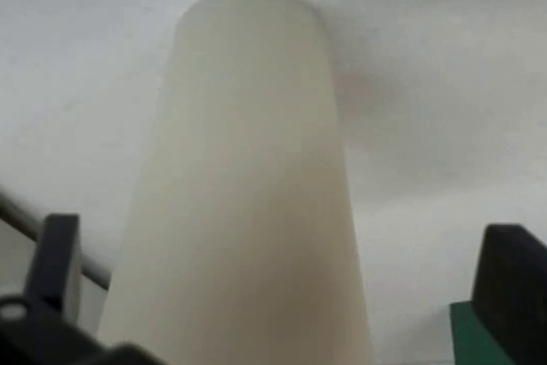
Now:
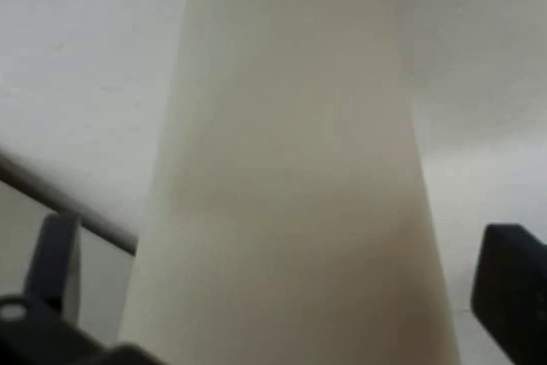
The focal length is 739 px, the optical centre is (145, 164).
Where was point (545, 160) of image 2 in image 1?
[473, 219]
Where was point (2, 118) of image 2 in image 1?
[11, 166]
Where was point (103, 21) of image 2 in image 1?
[104, 87]
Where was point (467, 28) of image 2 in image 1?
[398, 104]
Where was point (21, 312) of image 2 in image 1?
on the gripper
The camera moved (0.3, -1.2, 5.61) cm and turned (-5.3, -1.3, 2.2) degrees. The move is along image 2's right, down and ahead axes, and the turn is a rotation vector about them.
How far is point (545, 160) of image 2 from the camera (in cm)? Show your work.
In image 1: (473, 219)
Lens distortion: small
Corrected for the turn = (473, 219) rotated by (5.3, 1.3, -2.2) degrees = (493, 138)
Shift in x = 493 - 545 = -52 px
Pixels from centre = 493 - 145 = 348 px
Depth = (focal length · move right - pixels from centre · move ahead) / shift = (739 · 0.3 - 348 · 5.61) / (-52) = (221.7 - 1952.28) / (-52) = -1730.58 / (-52) = 33.3 cm
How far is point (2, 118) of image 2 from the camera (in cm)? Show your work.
In image 1: (11, 166)
Lens distortion: small
Corrected for the turn = (11, 166) rotated by (5.3, 1.3, -2.2) degrees = (27, 102)
Shift in x = 27 - 2 = 25 px
Pixels from centre = 27 - 145 = -118 px
Depth = (focal length · move right - pixels from centre · move ahead) / shift = (739 · 0.3 - (-118) · 5.61) / 25 = (221.7 - (-661.98)) / 25 = 883.68 / 25 = 35.3 cm
